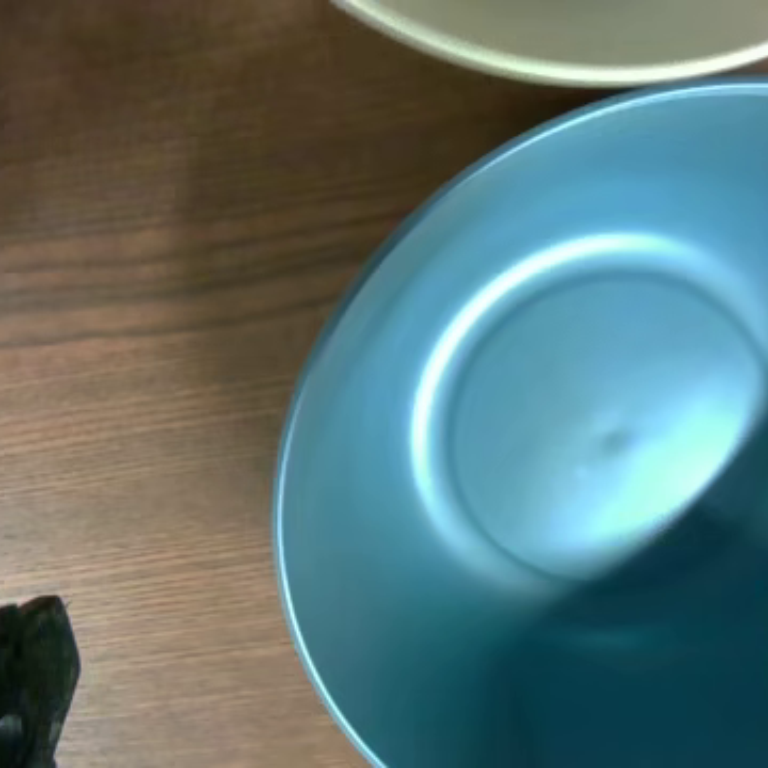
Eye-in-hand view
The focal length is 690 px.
Operator: to reach the blue bowl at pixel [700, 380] do the jaws go right? Write 1 for yes and 0 for no.
Robot: 1
Operator: How far away from the viewer does the blue bowl sit, in mm?
Robot: 194 millimeters.
